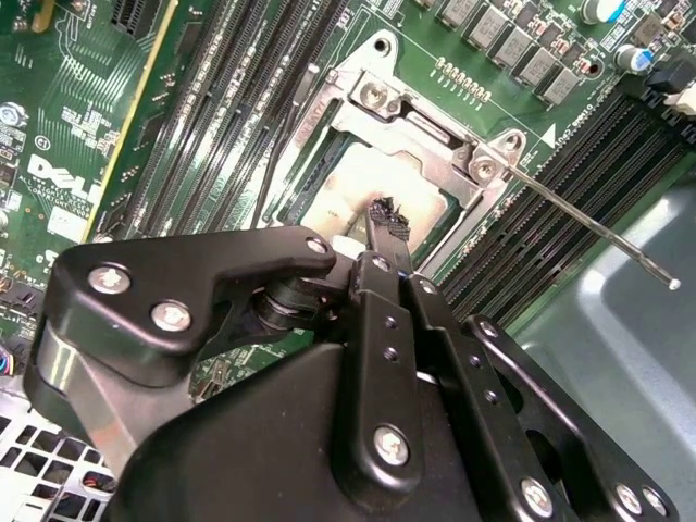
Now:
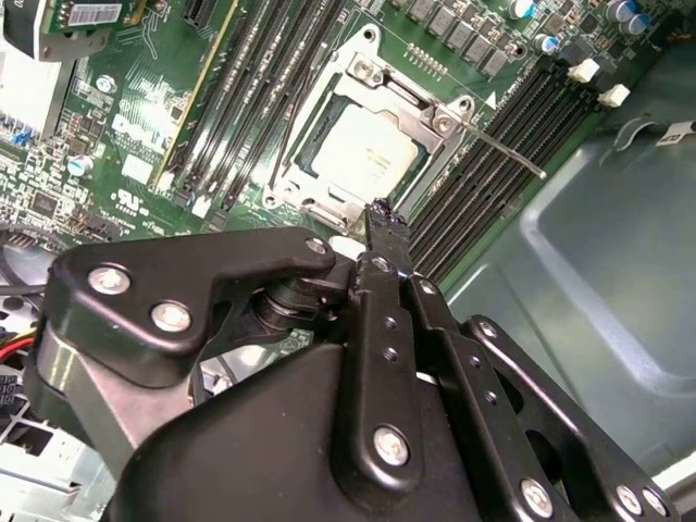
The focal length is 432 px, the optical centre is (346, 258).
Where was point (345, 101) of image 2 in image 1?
[347, 138]
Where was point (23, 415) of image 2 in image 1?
out of view
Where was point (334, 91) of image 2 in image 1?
[332, 125]
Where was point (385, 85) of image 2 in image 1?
[404, 116]
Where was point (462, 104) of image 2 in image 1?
[509, 141]
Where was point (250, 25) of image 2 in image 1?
[212, 32]
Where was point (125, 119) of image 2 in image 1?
[45, 160]
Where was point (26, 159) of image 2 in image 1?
out of view
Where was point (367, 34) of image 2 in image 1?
[378, 44]
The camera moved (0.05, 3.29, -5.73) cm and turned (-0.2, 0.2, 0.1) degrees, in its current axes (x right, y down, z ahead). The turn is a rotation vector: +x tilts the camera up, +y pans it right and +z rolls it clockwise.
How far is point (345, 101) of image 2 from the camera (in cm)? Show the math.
Match in image 1: (347, 138)
Lens distortion: small
Without the rotation = (347, 138) rotated by (0.2, -0.2, -0.1) degrees = (345, 136)
Parallax in y = 136 - 101 = 35 px
Pixels from centre = 136 - 258 = -122 px
Depth = (focal length * move down - pixels from centre * move ahead) / parallax = (432 * 3.29 - (-122) * (-5.73)) / 35 = (1421.28 - 699.06) / 35 = 722.22 / 35 = 20.6 cm
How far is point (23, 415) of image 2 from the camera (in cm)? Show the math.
Match in image 1: out of view, so can't triangulate
Depth by eye ≈ 23.2 cm
